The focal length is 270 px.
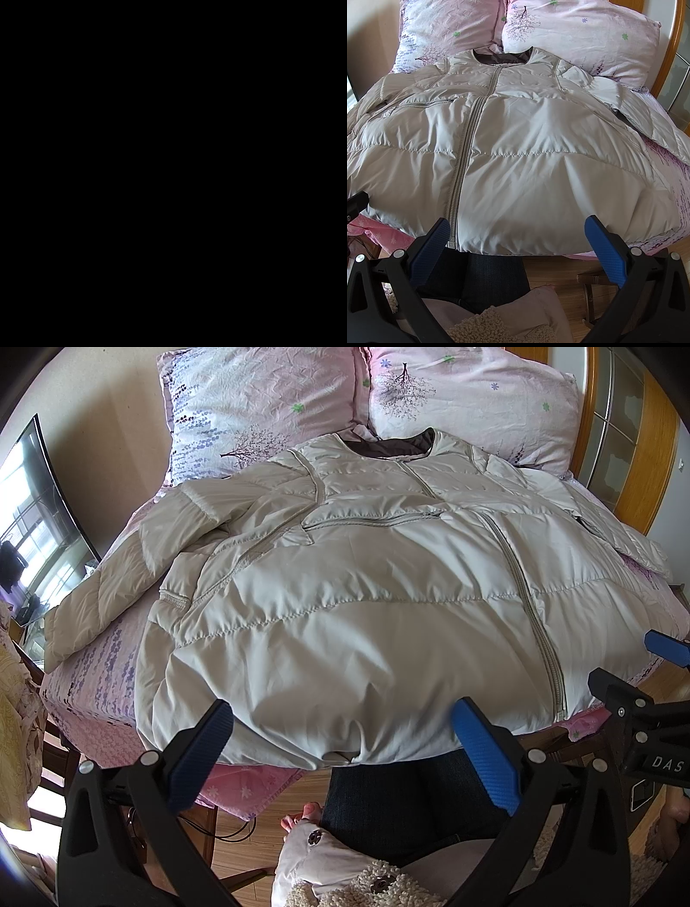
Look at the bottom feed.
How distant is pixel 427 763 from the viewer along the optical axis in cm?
35.9

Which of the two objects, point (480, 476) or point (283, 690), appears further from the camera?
point (480, 476)

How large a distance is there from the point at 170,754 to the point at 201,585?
0.568ft

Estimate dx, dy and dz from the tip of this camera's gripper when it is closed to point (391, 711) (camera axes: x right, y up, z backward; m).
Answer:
(0.024, -0.006, 0.005)

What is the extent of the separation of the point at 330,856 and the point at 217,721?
301mm

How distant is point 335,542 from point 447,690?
13.7 cm

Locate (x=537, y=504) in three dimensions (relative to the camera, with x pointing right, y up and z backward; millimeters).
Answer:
(222, 144, -221)

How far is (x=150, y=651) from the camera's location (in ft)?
0.554

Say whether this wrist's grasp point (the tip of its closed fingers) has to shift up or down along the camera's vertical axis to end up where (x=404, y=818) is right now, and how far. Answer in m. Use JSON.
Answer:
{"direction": "down", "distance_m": 0.224}

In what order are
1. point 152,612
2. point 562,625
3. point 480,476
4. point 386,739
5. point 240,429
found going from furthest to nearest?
point 240,429
point 480,476
point 152,612
point 562,625
point 386,739

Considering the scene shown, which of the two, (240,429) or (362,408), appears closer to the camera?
(240,429)

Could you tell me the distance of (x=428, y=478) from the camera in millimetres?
333

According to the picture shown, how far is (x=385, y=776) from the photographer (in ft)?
1.144

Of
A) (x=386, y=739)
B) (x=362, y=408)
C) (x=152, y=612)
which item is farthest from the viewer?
(x=362, y=408)

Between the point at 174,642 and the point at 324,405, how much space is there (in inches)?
20.15

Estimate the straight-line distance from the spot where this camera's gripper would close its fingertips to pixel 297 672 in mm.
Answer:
29

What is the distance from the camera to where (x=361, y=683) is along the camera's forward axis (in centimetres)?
13.2

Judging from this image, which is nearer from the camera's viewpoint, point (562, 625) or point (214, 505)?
point (562, 625)

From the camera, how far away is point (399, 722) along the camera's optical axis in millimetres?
124

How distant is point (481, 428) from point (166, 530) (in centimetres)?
59.6

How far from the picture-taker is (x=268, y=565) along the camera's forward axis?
190mm

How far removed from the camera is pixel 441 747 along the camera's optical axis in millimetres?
126

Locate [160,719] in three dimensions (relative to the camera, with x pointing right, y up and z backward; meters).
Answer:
(-0.113, -0.056, -0.128)

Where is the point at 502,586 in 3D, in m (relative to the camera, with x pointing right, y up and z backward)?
(0.118, 0.032, -0.173)

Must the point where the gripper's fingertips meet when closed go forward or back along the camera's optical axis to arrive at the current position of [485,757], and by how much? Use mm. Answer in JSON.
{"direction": "back", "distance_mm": 51}

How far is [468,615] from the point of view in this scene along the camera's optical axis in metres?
0.164

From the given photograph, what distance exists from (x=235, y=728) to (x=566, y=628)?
0.765ft
